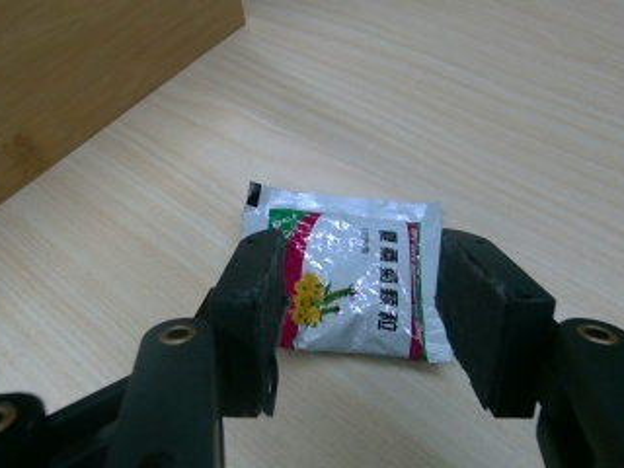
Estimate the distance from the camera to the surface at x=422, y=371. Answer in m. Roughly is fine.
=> 0.15
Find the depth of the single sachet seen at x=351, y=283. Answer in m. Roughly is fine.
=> 0.16
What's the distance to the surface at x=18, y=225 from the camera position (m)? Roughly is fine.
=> 0.19
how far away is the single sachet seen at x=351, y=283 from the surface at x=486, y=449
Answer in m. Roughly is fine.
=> 0.07
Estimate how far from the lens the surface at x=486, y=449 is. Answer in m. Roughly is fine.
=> 0.14
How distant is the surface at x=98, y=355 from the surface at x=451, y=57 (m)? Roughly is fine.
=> 0.23
